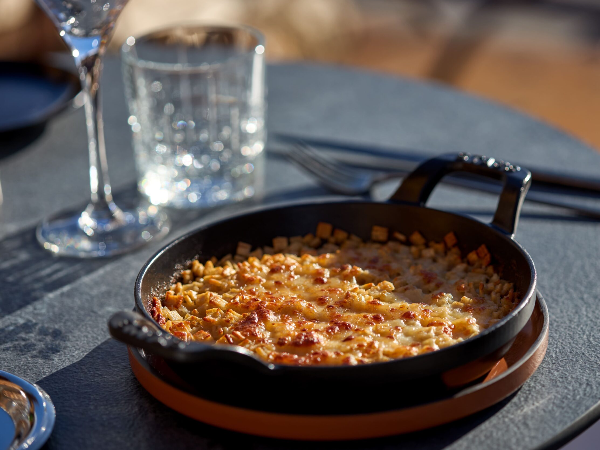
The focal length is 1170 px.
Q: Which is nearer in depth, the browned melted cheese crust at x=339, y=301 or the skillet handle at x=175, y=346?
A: In the comparison between the browned melted cheese crust at x=339, y=301 and the skillet handle at x=175, y=346, the closer to the camera is the skillet handle.
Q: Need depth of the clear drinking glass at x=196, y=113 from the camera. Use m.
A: The clear drinking glass at x=196, y=113 has a depth from the camera of 0.777m.
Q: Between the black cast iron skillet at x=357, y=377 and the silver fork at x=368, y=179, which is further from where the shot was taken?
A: Of the silver fork at x=368, y=179 and the black cast iron skillet at x=357, y=377, the one with the larger depth is the silver fork.
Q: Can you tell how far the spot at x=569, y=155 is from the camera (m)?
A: The z-distance from the camera to the spot at x=569, y=155 is 0.824m.
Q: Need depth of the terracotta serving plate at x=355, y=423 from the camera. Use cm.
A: The distance from the camera to the terracotta serving plate at x=355, y=423 is 49.6cm.
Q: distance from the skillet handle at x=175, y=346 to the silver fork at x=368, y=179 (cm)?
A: The direct distance between the skillet handle at x=175, y=346 and the silver fork at x=368, y=179 works out to 32.0cm.
